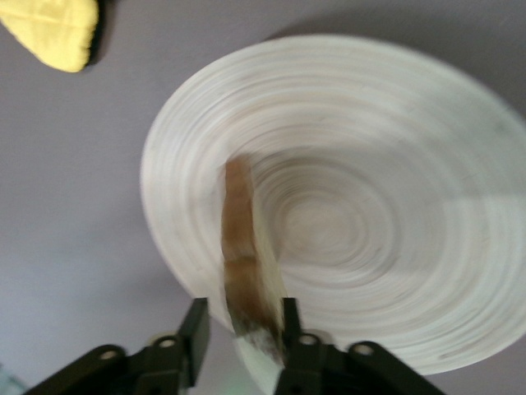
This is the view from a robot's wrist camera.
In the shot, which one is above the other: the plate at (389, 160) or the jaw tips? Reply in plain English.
The plate at (389, 160) appears above the jaw tips in the shot.

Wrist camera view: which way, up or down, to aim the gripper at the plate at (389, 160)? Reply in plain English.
The answer is up.

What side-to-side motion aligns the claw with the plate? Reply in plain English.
From here, 9.1 cm to the right.

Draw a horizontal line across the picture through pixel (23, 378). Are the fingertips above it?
Yes.

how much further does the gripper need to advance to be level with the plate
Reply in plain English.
Approximately 4.8 cm.

